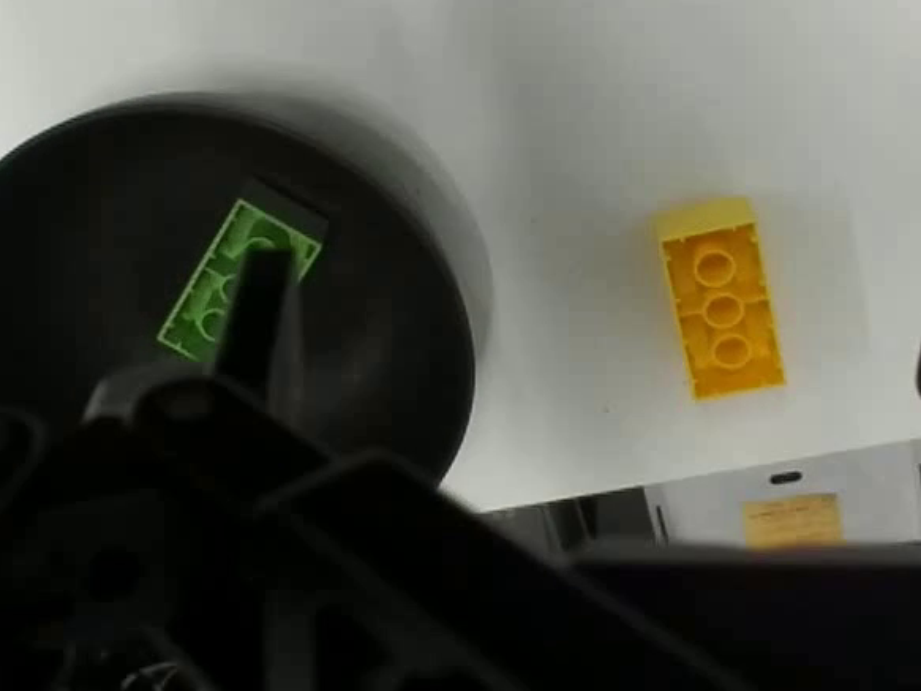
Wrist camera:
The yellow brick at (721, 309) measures 33 mm across.
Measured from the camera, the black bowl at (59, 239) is 395 mm away.
